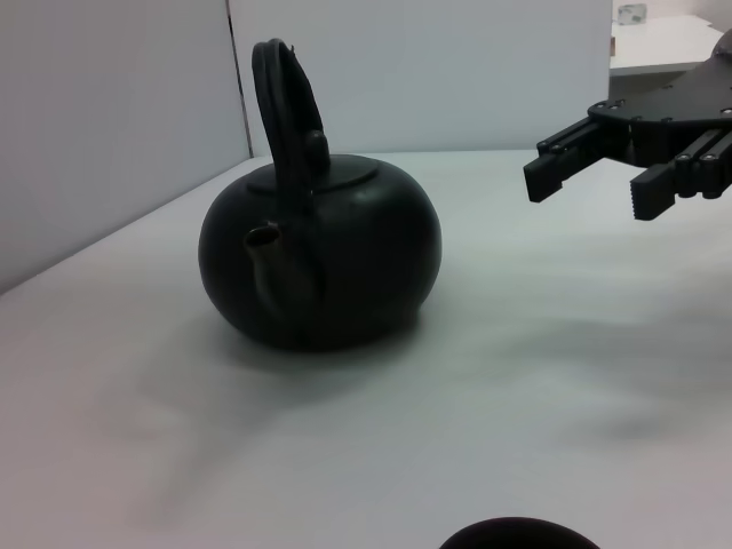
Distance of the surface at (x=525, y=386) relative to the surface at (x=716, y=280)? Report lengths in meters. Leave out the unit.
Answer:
0.157
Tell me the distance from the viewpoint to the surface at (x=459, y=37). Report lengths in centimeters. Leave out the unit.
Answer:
71.0
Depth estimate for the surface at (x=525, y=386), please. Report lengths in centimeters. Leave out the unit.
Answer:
32.1
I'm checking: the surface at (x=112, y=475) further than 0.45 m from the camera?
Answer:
no
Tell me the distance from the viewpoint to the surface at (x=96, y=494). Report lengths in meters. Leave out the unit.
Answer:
0.283
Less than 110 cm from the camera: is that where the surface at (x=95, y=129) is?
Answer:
yes
